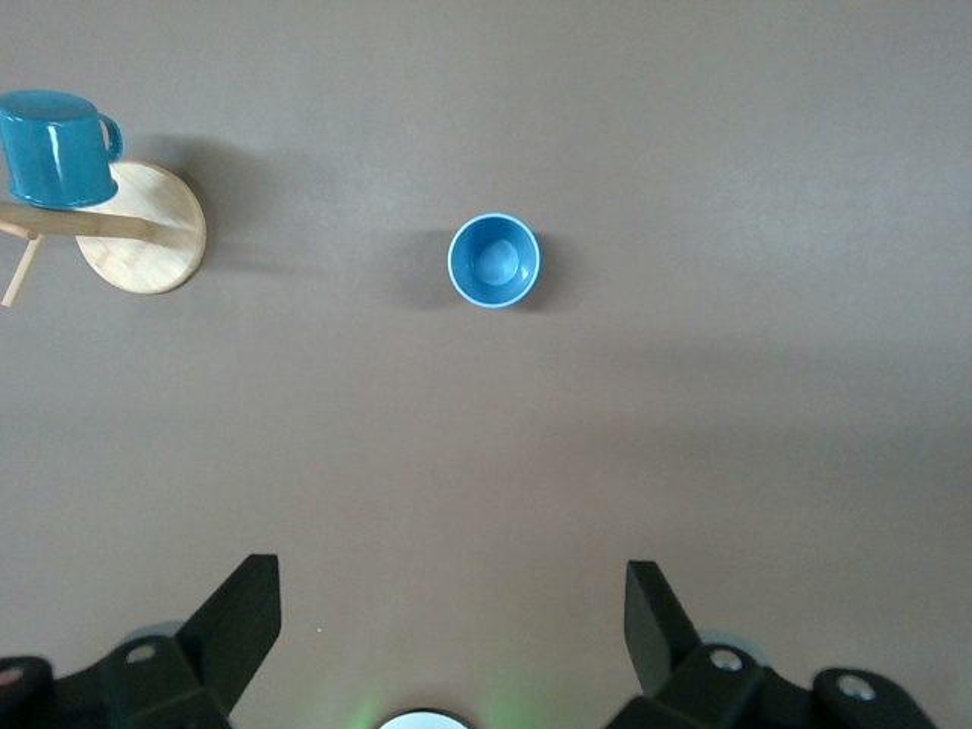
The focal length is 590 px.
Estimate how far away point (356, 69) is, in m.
0.568
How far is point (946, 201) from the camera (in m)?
0.583
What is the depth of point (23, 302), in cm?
61.6
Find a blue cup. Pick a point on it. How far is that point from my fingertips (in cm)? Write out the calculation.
Where the fingertips would meet: at (453, 593), depth ≈ 16.4 cm
Blue cup: at (58, 152), depth ≈ 44.0 cm
Forward = object depth − fingertip depth = 44.0 − 16.4 = 27.6 cm
Right of the fingertips ≈ -31.6 cm
Down from the fingertips ≈ -22.7 cm
Distance = √(forward² + right² + down²) = √(27.6² + (-31.6)² + (-22.7)²) = 47.7 cm
